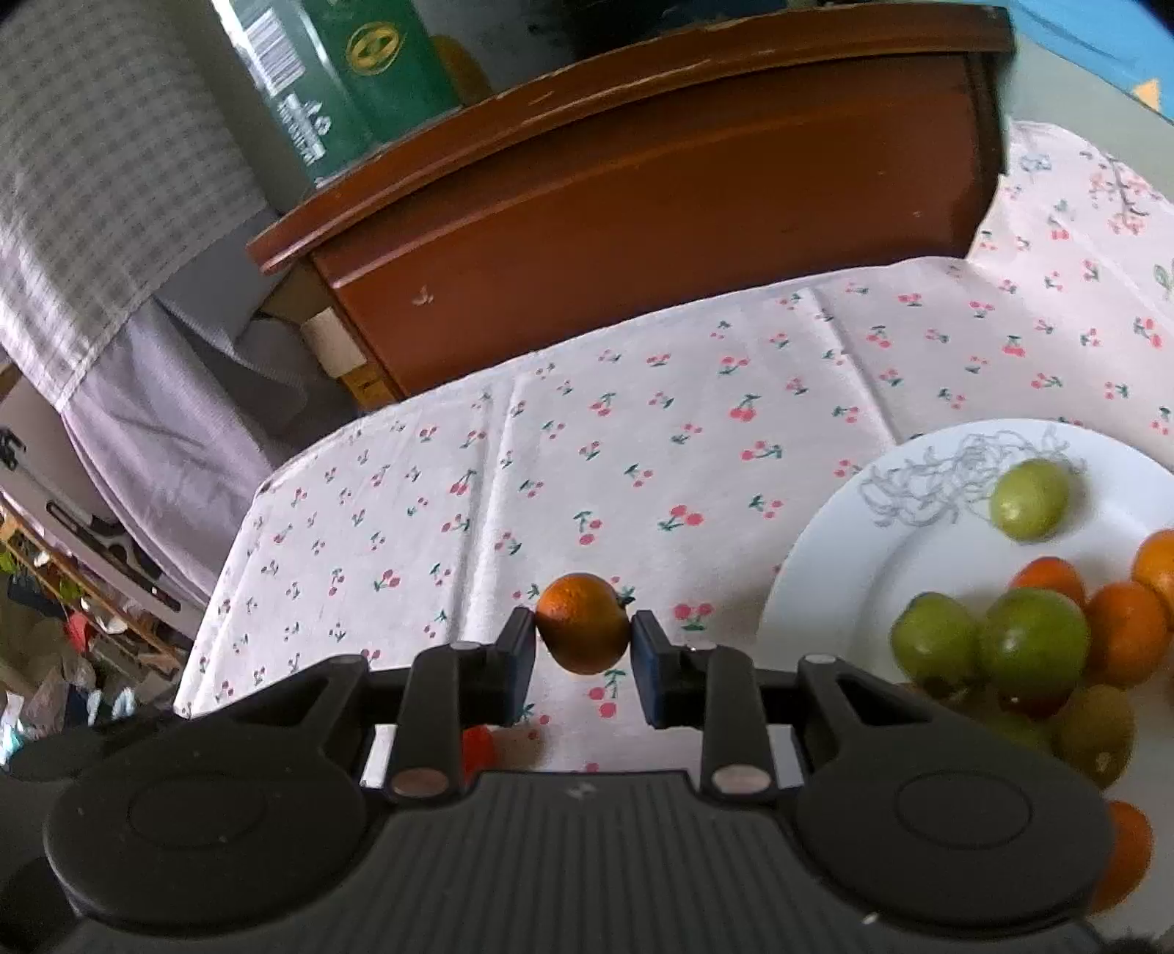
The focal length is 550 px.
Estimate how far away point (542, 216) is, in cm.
29.1
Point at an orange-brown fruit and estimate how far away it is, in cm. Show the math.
Location: (585, 630)
Edges: (546, 644), (619, 603)
Apparent size = sqrt((619 - 546)^2 + (644 - 603)^2) = 84 px
True size ≈ 2.1 cm
Distance from the camera = focal length * true size / apparent size = 550 * 2.1 / 84 = 13.8 cm
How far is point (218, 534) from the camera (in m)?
0.56
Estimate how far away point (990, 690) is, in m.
0.11
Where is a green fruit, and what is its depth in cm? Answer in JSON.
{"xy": [1029, 501], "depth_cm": 13.9}
